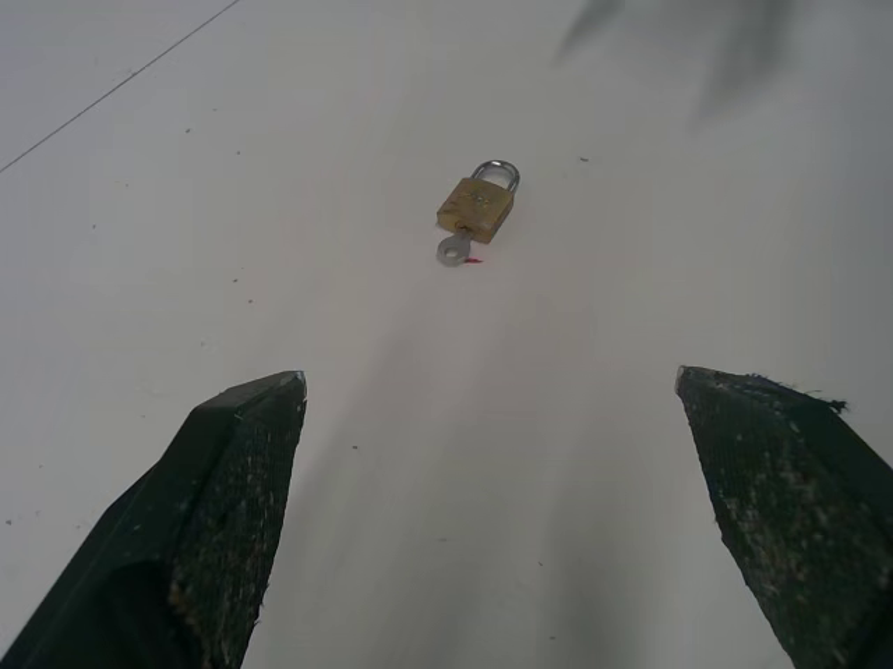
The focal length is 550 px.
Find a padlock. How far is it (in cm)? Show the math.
Location: (476, 208)
Edges: (459, 184), (507, 215)
Size in the image = sqrt((507 - 459)**2 + (215 - 184)**2) = 57 px
Actual size ~ 2.3 cm
Depth = focal length * actual size / size in the image = 550 * 2.3 / 57 = 22.2 cm
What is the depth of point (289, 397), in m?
0.095
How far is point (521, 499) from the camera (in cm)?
16.0
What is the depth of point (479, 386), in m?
0.182
